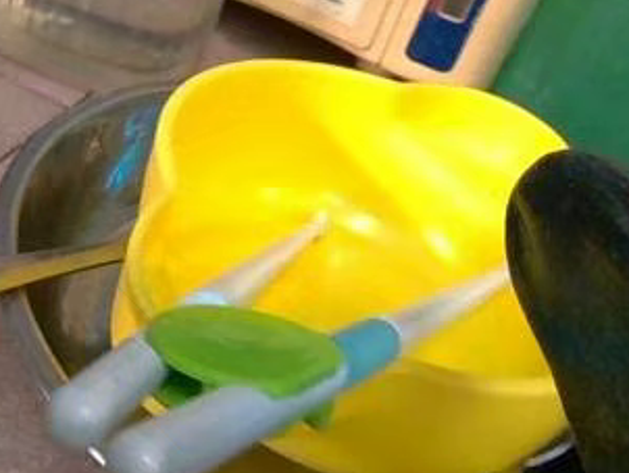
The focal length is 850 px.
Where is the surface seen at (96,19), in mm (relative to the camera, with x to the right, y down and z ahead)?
(-77, -76, 281)

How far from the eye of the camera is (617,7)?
287 millimetres

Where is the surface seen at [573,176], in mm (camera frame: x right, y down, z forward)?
(28, -7, 98)

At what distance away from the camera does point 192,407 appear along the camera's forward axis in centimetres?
9.7

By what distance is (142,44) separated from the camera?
28.9 cm

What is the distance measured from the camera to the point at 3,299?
0.532ft

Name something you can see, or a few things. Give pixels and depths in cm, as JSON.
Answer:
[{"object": "yellow bowl", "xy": [350, 259], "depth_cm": 23.2}]

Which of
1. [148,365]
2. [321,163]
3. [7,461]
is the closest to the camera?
[148,365]

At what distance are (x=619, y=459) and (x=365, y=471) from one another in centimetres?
8.3

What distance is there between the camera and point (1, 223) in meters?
0.179

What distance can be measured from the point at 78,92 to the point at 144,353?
0.190 metres

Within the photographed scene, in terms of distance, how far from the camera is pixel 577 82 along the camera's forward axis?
0.304 meters

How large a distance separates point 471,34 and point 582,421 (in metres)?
0.237

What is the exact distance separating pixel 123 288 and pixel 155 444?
0.062 metres

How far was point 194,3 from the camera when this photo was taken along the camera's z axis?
0.987ft

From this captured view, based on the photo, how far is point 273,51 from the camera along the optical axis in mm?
336

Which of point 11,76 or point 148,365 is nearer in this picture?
point 148,365
